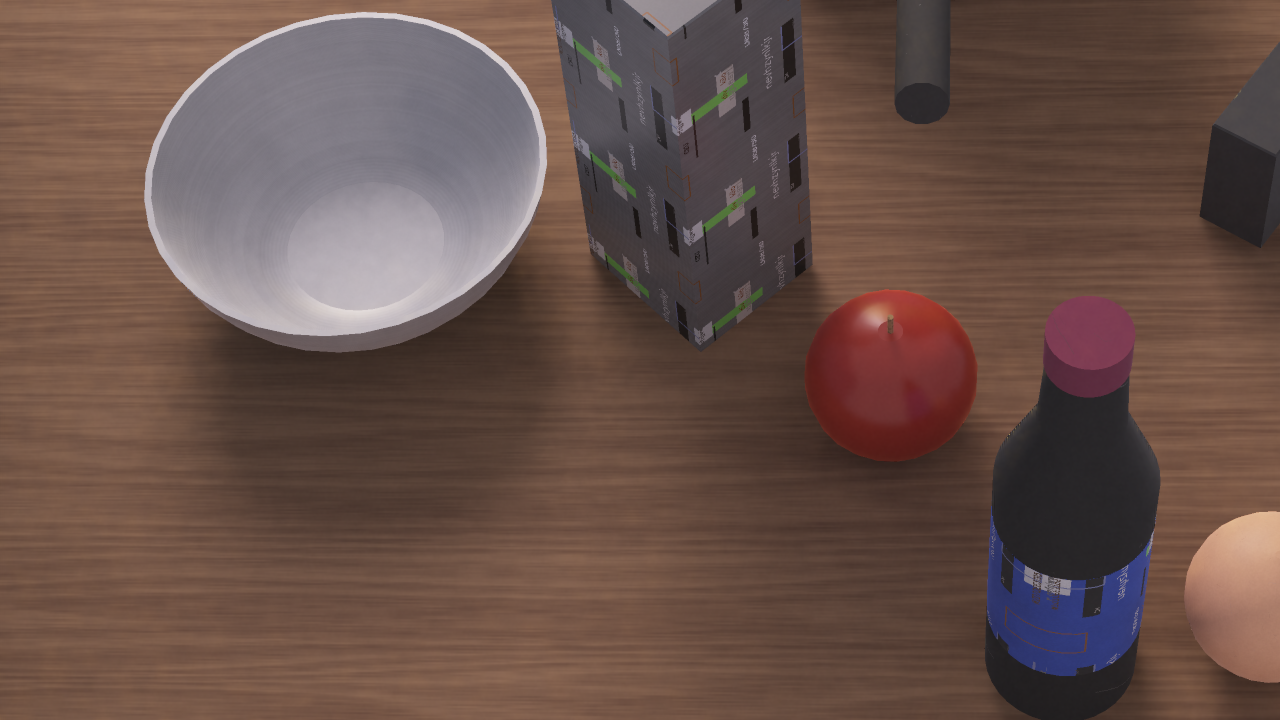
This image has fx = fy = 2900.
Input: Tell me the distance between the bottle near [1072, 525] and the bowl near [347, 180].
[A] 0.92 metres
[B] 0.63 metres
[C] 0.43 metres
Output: [C]
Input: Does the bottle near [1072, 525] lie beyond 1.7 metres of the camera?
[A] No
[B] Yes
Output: [A]
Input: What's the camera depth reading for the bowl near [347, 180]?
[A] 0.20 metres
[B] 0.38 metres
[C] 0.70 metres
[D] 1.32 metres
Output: [D]
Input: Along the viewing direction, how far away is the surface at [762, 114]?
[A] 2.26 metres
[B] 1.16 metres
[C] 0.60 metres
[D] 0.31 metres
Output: [B]
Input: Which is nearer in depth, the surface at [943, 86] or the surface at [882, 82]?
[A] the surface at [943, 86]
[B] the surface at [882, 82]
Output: [A]
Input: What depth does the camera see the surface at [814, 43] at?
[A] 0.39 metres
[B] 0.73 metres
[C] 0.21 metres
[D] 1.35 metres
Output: [D]
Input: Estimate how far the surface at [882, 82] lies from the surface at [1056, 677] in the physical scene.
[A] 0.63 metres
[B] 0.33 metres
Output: [B]
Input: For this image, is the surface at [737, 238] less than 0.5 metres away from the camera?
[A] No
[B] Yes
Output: [A]
